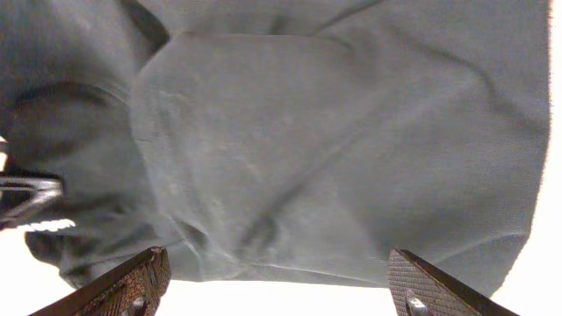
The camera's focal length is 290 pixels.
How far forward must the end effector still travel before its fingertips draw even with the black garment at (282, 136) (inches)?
4.1
